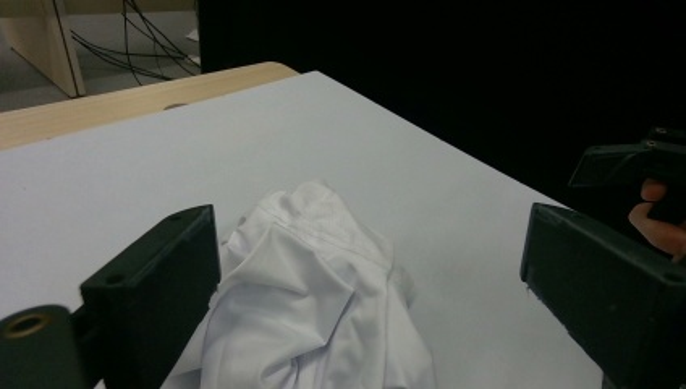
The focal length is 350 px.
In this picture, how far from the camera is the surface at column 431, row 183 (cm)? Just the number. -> 43.4
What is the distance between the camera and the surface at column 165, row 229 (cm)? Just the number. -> 7.8
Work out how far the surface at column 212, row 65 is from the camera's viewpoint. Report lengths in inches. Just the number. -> 55.4
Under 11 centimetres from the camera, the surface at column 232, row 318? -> no
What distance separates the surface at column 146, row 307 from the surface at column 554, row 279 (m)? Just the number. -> 0.087
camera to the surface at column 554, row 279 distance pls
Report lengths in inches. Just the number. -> 3.2
